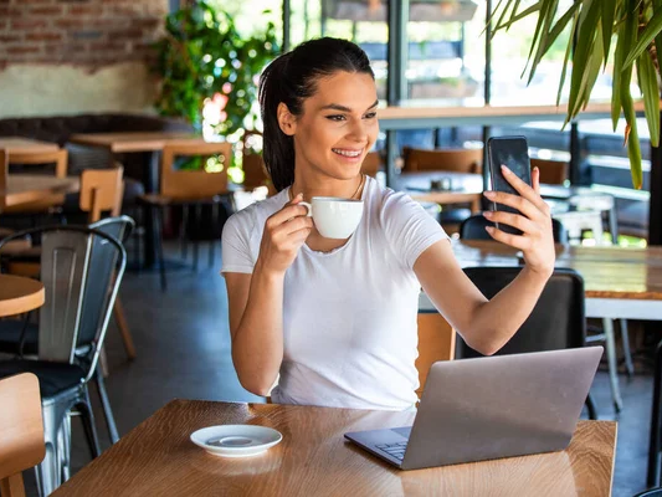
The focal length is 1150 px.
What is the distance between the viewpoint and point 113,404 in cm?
463

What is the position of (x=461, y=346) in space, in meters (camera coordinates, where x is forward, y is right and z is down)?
(3.08, 0.35, 0.26)

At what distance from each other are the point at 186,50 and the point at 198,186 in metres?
1.86

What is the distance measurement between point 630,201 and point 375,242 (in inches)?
243

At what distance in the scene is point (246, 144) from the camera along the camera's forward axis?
8314 millimetres

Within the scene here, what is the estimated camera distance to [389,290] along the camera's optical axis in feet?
7.08

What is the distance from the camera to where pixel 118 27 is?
9141mm

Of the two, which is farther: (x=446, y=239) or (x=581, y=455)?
(x=446, y=239)

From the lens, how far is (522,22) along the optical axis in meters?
8.00

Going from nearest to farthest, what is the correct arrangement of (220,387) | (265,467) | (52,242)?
(265,467) → (52,242) → (220,387)

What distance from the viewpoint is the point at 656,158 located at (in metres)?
5.47

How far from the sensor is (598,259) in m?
3.74

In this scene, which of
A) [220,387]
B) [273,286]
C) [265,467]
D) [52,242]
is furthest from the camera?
[220,387]

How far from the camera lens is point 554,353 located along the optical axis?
1609mm

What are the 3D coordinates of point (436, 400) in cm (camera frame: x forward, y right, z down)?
(156, 14, 21)

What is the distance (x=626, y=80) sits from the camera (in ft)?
5.65

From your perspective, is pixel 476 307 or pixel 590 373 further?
pixel 476 307

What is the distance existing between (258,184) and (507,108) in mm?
2679

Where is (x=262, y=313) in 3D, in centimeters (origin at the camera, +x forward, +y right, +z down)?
(204, -12, 12)

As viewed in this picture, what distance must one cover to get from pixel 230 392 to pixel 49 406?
1.74 meters

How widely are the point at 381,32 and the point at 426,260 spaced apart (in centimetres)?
420

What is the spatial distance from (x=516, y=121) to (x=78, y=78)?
4814mm

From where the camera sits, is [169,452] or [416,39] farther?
[416,39]
